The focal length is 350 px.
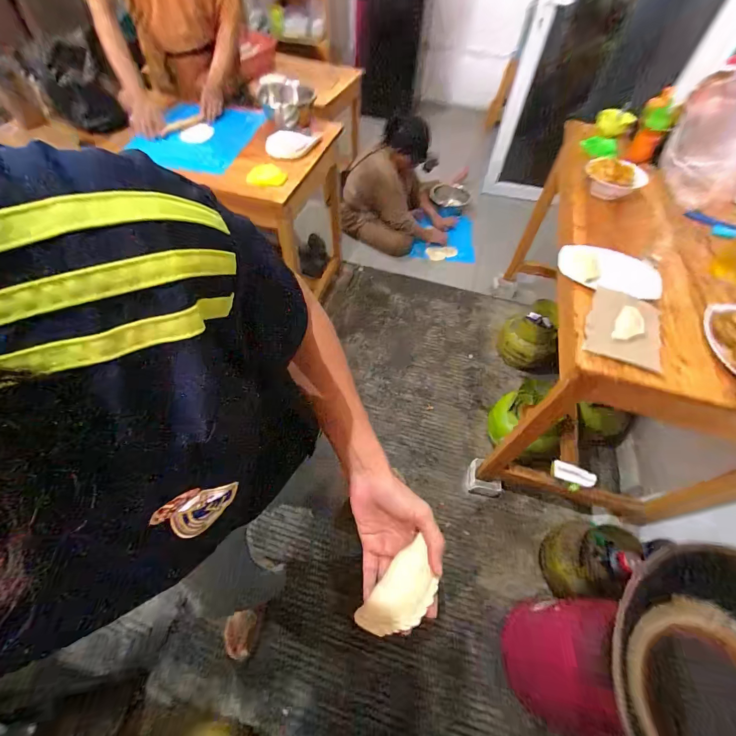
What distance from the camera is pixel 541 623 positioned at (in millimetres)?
945

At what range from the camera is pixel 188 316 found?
0.13m

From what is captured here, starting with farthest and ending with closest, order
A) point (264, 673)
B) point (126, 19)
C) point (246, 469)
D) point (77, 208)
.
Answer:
point (126, 19) > point (264, 673) > point (246, 469) > point (77, 208)

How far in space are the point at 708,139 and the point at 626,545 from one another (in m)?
1.11

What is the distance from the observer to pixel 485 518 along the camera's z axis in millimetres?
1268

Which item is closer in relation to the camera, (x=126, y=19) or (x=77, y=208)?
(x=77, y=208)

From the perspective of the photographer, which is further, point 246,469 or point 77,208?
point 246,469

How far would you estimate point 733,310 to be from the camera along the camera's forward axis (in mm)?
685

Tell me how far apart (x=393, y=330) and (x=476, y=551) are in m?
1.05

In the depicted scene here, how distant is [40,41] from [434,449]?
285.0 centimetres

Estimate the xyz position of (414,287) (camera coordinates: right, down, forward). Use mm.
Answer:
(256, -446, 1932)

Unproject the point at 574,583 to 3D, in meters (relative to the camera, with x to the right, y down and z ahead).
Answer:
(0.594, 0.620, 0.998)

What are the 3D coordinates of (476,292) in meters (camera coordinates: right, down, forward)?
(0.610, -0.426, 1.955)

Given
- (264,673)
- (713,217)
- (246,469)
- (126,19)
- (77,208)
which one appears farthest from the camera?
(126,19)

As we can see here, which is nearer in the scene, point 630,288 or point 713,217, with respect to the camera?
point 630,288

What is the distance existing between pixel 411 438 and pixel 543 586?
0.67 meters

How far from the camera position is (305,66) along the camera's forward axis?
2026mm

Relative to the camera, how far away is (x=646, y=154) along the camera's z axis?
105.4cm

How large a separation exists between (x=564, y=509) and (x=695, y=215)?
39.14 inches

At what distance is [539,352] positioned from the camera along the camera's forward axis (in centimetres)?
150.4

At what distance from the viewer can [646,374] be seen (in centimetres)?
64.1

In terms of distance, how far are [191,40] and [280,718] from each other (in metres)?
2.00

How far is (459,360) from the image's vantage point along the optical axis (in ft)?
5.52
